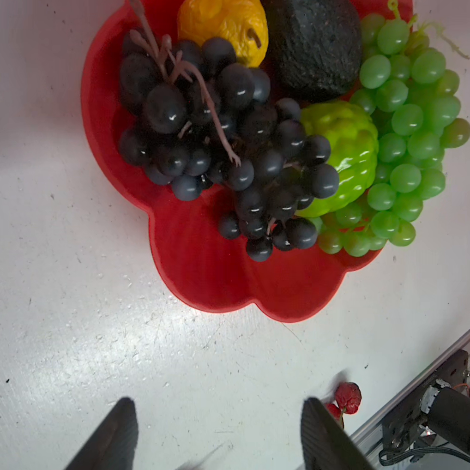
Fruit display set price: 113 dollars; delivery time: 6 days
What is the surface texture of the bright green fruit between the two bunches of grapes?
Bumpy, with rounded lumps

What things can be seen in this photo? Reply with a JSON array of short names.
["red scalloped tray", "dark grapes", "green grapes", "yellow fruit", "dark avocado-like fruit", "bumpy green fruit", "small red object", "white surface", "gripper fingers", "black cable"]

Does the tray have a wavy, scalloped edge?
Yes, it does.

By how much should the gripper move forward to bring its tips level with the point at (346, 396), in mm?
Roughly 162 mm

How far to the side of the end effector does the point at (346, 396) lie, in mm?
Right: 139 mm

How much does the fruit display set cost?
The fruit display set costs 113 dollars.

